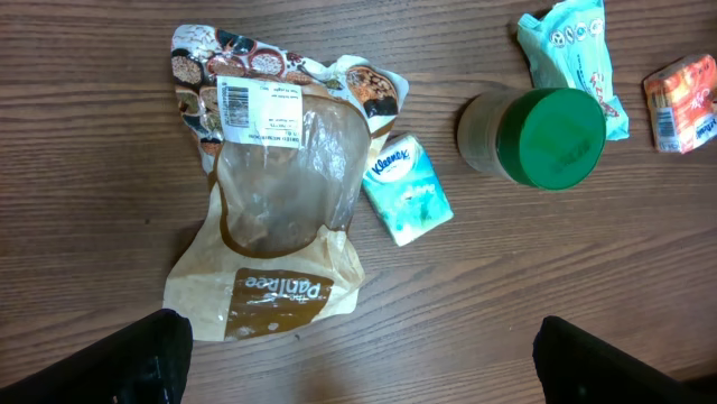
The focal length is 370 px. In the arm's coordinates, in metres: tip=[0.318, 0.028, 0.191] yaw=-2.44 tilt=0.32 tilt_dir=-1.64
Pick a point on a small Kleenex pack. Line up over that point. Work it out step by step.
Small Kleenex pack: pixel (401, 185)
Going straight down, the gripper lands at: (306, 199)
Error right in the image ≈ 0.072 m
Error up in the image ≈ 0.005 m
Image right, in the arm's axes = (cos(yaw), sin(yaw)) = (cos(-2.44), sin(-2.44)) = (-0.764, -0.645)
Image up, in the arm's axes = (-sin(yaw), cos(yaw)) = (0.645, -0.764)
Move = error right · image right + error up · image up = 0.072 · (-0.764, -0.645) + 0.005 · (0.645, -0.764) = (-0.052, -0.050) m
Target = tip + move = (0.318, 0.028) + (-0.052, -0.050) = (0.266, -0.022) m
Length of the move = √((-0.052)² + (-0.050)²) = 0.072 m
Lined up before moving (within 0.02 m)? 0.072 ≥ 0.02, so no
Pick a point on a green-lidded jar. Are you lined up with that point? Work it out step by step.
Green-lidded jar: pixel (531, 134)
Going straight down, the gripper lands at: (306, 199)
Error right in the image ≈ 0.137 m
Error up in the image ≈ 0.046 m
Image right, in the arm's axes = (cos(yaw), sin(yaw)) = (cos(-2.44), sin(-2.44)) = (-0.764, -0.645)
Image up, in the arm's axes = (-sin(yaw), cos(yaw)) = (0.645, -0.764)
Move = error right · image right + error up · image up = 0.137 · (-0.764, -0.645) + 0.046 · (0.645, -0.764) = (-0.075, -0.124) m
Target = tip + move = (0.318, 0.028) + (-0.075, -0.124) = (0.243, -0.096) m
Length of the move = √((-0.075)² + (-0.124)²) = 0.145 m
Lined up (within 0.02 m)? 0.145 ≥ 0.02, so no
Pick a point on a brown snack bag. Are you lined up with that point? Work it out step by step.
Brown snack bag: pixel (289, 117)
Going straight down, the gripper lands at: (306, 199)
Error right in the image ≈ -0.010 m
Error up in the image ≈ 0.054 m
Image right, in the arm's axes = (cos(yaw), sin(yaw)) = (cos(-2.44), sin(-2.44)) = (-0.764, -0.645)
Image up, in the arm's axes = (-sin(yaw), cos(yaw)) = (0.645, -0.764)
Move = error right · image right + error up · image up = -0.010 · (-0.764, -0.645) + 0.054 · (0.645, -0.764) = (0.042, -0.035) m
Target = tip + move = (0.318, 0.028) + (0.042, -0.035) = (0.360, -0.007) m
Length of the move = √(0.042² + (-0.035)²) = 0.055 m
Lined up (within 0.02 m)? 0.055 ≥ 0.02, so no
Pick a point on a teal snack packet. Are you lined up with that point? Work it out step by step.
Teal snack packet: pixel (561, 39)
Going straight down, the gripper lands at: (306, 199)
Error right in the image ≈ 0.198 m
Error up in the image ≈ 0.115 m
Image right, in the arm's axes = (cos(yaw), sin(yaw)) = (cos(-2.44), sin(-2.44)) = (-0.764, -0.645)
Image up, in the arm's axes = (-sin(yaw), cos(yaw)) = (0.645, -0.764)
Move = error right · image right + error up · image up = 0.198 · (-0.764, -0.645) + 0.115 · (0.645, -0.764) = (-0.077, -0.216) m
Target = tip + move = (0.318, 0.028) + (-0.077, -0.216) = (0.241, -0.188) m
Length of the move = √((-0.077)² + (-0.216)²) = 0.229 m
Lined up (within 0.02 m)? 0.229 ≥ 0.02, so no
